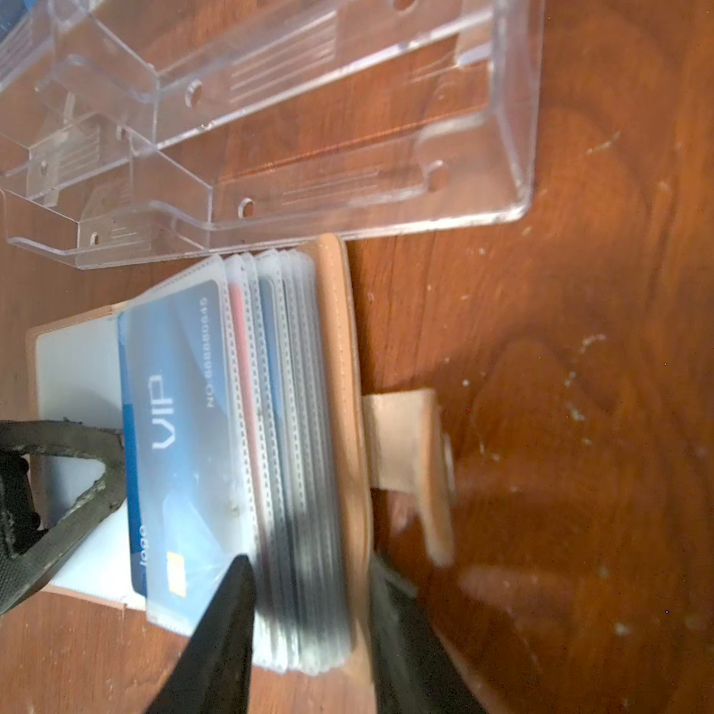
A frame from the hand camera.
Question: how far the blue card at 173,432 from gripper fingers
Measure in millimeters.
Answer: 48

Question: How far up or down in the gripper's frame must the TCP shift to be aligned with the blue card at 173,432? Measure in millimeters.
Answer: up by 26

